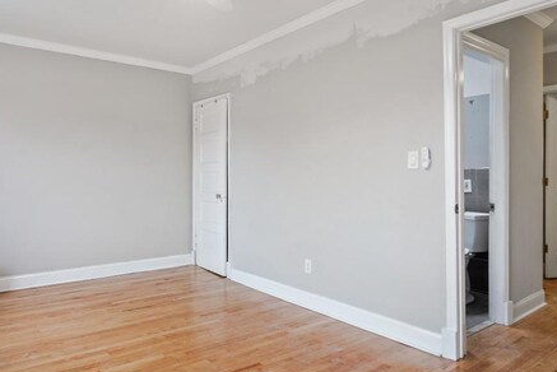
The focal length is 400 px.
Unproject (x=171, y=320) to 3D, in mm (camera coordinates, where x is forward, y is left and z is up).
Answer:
(3222, 891, -1110)

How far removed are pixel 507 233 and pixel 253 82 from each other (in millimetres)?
2712

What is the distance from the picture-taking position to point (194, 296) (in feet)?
12.8

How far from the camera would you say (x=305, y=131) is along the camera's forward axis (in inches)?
146

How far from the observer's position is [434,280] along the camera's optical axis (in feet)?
9.21

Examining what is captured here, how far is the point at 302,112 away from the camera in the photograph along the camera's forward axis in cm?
372

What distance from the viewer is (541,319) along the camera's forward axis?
351 cm

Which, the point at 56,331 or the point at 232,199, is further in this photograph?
the point at 232,199

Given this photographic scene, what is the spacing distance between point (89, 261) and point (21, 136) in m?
1.55

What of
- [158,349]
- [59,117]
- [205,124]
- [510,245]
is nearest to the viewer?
[158,349]

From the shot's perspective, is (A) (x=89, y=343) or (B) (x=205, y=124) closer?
(A) (x=89, y=343)

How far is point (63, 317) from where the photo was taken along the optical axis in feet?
10.4

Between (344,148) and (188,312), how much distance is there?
1935 millimetres

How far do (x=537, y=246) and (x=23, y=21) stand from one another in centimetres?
502

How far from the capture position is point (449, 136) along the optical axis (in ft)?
8.85

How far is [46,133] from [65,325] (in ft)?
7.01

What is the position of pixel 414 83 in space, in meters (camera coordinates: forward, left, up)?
(2.89, -0.92, 0.71)

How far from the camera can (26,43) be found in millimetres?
3910

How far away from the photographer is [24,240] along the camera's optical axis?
3.94m

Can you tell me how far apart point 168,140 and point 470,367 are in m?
3.95

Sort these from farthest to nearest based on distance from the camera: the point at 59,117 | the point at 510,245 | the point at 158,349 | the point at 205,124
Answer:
the point at 205,124 > the point at 59,117 > the point at 510,245 > the point at 158,349

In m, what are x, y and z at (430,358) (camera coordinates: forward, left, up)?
(2.71, -0.97, -1.12)

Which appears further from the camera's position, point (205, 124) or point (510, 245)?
point (205, 124)
